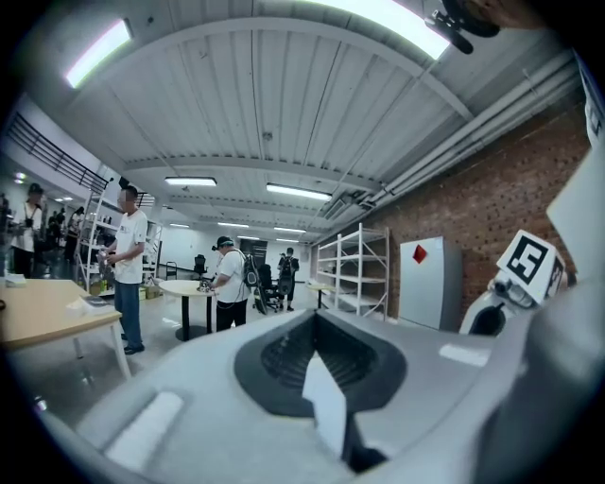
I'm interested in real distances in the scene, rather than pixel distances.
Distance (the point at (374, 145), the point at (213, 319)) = 13 ft
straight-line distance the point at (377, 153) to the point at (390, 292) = 7 ft
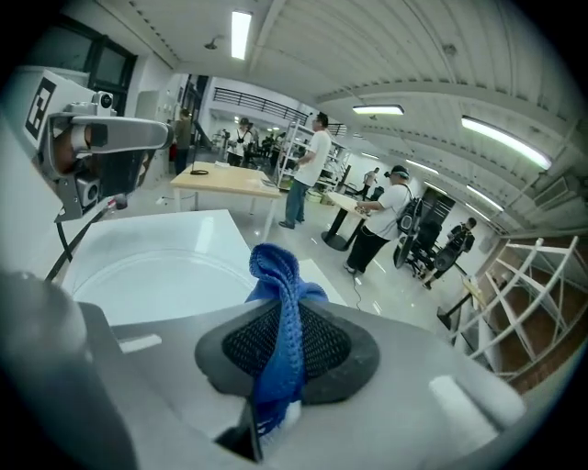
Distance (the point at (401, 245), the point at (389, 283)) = 3 ft
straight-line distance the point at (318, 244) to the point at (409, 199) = 5 ft
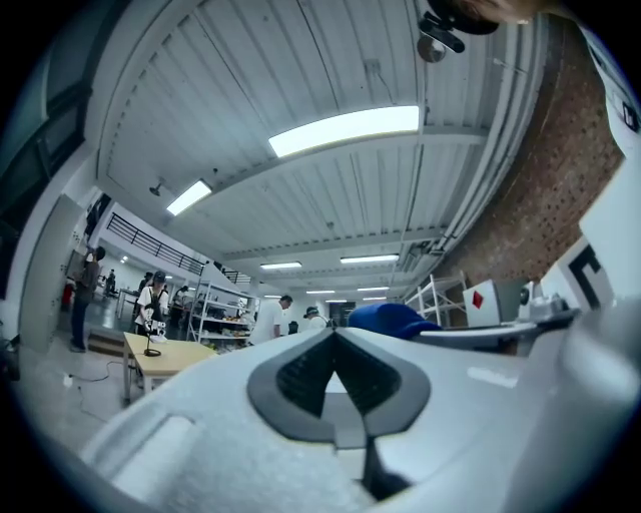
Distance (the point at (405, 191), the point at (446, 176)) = 2 ft
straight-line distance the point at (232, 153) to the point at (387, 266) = 14 ft
